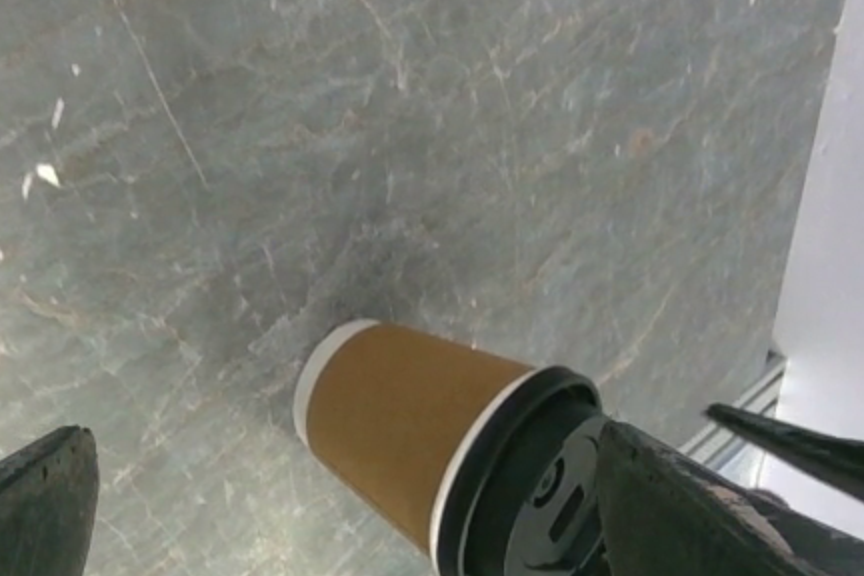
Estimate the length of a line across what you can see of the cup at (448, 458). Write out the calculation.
True size ~ 7.3 cm
Endpoints: (425, 551), (477, 350)
Size in pixels = sqrt((477 - 425)**2 + (551 - 350)**2) = 208 px
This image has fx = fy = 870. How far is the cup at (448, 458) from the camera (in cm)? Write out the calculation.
Depth = focal length * true size / size in pixels = 870 * 7.3 / 208 = 30.5 cm
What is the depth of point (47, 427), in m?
0.275
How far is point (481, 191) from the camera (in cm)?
38.6
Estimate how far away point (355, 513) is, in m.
0.405
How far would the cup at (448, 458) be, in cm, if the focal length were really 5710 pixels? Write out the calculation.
Depth = focal length * true size / size in pixels = 5710 * 7.3 / 208 = 200.4 cm
